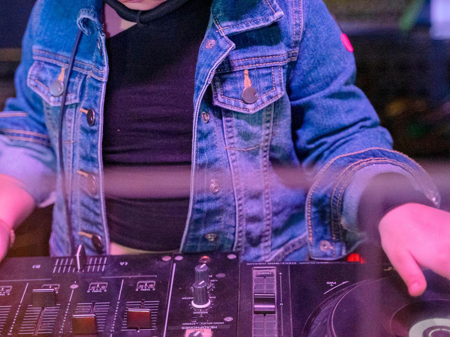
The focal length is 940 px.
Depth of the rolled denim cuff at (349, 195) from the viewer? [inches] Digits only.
40.7
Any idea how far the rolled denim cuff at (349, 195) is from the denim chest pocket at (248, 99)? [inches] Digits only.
6.3
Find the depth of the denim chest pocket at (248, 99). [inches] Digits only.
42.6
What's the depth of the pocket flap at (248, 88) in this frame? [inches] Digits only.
42.6
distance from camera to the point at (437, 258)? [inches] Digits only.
35.1
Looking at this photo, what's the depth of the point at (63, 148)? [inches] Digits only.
47.2
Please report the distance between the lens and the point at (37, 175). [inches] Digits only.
47.7
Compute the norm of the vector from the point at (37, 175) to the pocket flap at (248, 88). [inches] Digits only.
12.0
